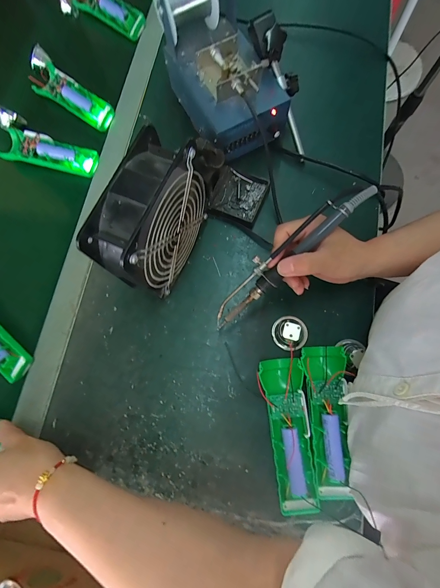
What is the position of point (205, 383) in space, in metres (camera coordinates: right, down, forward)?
(-0.018, 0.114, 0.347)

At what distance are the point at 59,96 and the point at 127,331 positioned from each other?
37.6 centimetres

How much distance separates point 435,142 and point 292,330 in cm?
122.9

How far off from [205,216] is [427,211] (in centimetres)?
129.4

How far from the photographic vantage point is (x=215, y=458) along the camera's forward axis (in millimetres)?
325

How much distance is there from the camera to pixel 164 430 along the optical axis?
33.5cm

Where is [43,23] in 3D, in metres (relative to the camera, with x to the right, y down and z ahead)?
(-0.384, -0.589, 0.593)

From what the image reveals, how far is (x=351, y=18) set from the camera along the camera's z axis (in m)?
0.388

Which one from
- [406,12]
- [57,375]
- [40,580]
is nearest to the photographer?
[40,580]

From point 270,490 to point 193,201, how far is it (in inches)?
13.60

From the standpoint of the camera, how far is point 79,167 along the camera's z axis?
0.410 metres

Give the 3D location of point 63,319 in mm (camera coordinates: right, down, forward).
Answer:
(-214, 35, 371)

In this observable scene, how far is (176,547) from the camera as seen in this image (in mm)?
199

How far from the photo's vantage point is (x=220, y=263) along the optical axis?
384 millimetres

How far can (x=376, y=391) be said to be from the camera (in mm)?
247

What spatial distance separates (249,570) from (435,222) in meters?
0.367

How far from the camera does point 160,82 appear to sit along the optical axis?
410 mm

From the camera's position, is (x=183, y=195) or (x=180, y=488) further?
(x=180, y=488)

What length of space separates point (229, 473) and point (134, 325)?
0.708ft

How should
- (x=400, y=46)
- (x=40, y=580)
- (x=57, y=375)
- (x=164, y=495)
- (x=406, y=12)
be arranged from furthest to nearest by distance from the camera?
1. (x=400, y=46)
2. (x=406, y=12)
3. (x=57, y=375)
4. (x=164, y=495)
5. (x=40, y=580)

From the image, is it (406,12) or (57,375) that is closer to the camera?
(57,375)

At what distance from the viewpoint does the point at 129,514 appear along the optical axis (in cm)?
22.5

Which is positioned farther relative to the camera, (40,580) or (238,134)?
(238,134)
